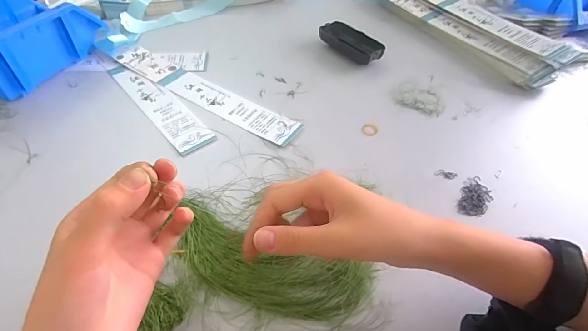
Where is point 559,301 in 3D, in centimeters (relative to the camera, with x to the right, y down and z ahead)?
(17.2, 8.8, 21.3)

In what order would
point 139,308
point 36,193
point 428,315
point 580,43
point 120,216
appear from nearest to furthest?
1. point 120,216
2. point 139,308
3. point 428,315
4. point 36,193
5. point 580,43

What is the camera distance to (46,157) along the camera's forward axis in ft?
1.194

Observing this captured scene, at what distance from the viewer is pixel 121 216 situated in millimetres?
167

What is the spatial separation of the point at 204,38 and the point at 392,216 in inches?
18.03

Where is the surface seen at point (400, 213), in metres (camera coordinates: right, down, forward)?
(0.065, 0.030, 0.201)

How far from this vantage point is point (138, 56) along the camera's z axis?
0.495 m

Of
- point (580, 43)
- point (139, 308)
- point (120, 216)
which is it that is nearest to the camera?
point (120, 216)

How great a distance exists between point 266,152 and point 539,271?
0.271 m

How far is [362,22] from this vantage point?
0.599 m

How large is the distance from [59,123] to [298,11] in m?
0.452

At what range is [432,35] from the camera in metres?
0.568

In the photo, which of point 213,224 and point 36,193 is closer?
point 213,224

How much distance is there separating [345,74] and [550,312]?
373 mm

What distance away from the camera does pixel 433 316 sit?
0.266 metres

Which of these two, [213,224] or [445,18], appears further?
[445,18]

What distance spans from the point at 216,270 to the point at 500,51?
0.527 meters

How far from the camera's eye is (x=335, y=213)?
8.40 inches

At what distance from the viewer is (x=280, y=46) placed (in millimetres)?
546

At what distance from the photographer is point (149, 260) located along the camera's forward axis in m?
0.219

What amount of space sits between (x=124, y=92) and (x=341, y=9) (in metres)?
0.430

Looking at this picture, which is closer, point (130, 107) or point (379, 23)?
point (130, 107)

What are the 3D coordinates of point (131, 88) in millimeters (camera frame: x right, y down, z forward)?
(-222, -105, 450)
